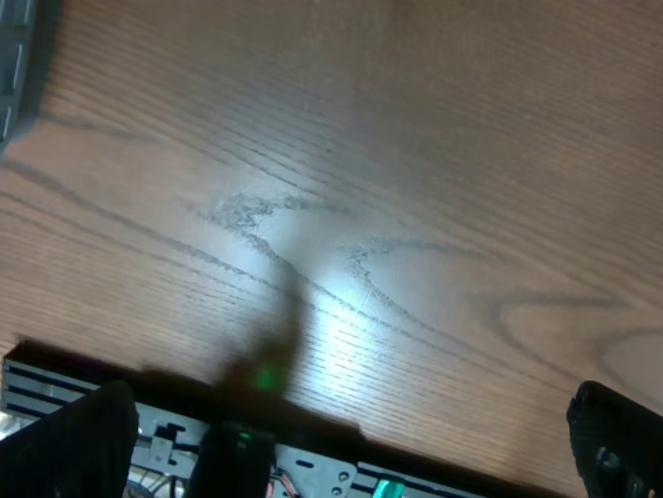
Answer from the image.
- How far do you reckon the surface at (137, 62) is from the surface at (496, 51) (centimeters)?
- about 23.0 centimeters
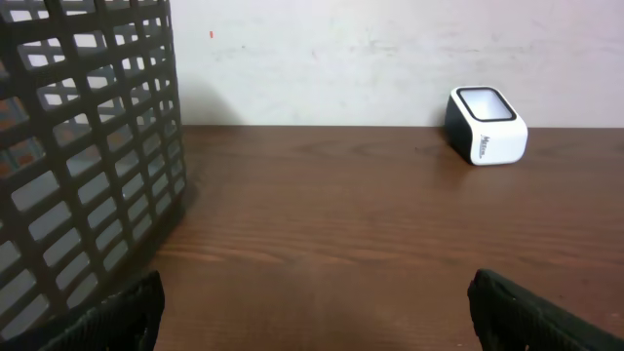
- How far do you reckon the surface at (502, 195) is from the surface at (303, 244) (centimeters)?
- about 27.4 centimeters
